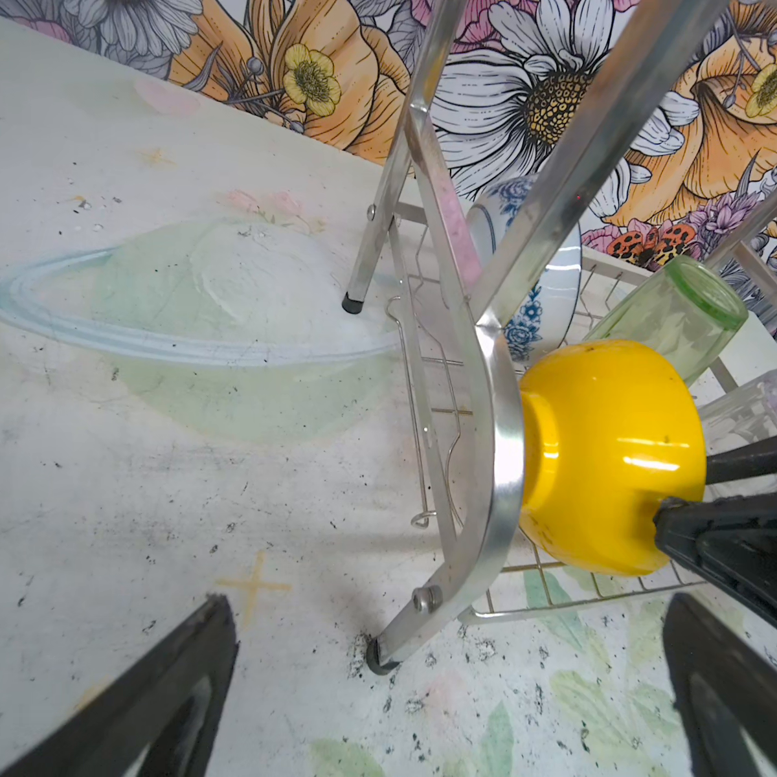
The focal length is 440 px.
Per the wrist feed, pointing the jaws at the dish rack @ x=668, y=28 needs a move up.
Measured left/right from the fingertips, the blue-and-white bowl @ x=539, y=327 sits 5 centimetres to the right.
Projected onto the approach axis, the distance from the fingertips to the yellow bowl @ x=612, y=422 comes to 9 centimetres.
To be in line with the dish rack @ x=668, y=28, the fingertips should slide 5 centimetres to the right.
